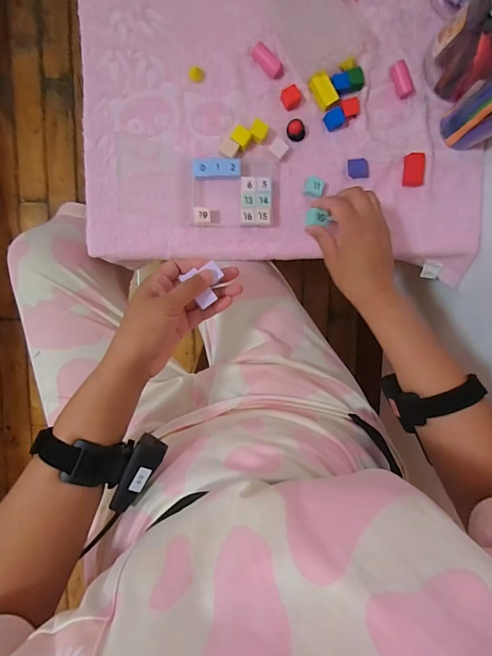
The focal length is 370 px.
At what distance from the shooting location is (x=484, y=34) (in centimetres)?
41.9

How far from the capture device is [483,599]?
186 mm

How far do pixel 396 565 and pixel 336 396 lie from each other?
0.912 feet

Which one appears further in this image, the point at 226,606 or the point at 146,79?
the point at 146,79

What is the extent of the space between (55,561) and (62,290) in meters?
0.327

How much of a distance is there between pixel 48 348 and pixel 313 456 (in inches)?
14.78

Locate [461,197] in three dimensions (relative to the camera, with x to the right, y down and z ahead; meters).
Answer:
(0.317, -0.191, 0.545)

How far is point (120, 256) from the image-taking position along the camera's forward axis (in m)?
0.521

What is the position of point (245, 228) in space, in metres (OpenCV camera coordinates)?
(-0.001, -0.141, 0.525)

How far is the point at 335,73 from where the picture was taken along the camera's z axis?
50.9 centimetres

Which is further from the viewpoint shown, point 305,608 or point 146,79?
point 146,79

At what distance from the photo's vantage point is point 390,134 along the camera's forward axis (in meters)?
0.530

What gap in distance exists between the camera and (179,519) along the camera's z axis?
26.3 centimetres

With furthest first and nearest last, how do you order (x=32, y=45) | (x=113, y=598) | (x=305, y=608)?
1. (x=32, y=45)
2. (x=113, y=598)
3. (x=305, y=608)

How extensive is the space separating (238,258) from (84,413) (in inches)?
11.99

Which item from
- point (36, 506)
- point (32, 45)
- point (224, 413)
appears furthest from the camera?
point (32, 45)

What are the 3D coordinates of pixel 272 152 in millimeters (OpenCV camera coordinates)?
(36, -240, 507)

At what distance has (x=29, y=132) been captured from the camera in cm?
101.8

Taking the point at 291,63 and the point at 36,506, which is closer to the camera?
the point at 36,506

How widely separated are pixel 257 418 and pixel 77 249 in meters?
0.367

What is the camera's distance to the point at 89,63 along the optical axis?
1.648 ft

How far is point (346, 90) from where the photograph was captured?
50.2 cm

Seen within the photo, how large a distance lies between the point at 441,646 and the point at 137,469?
0.877ft
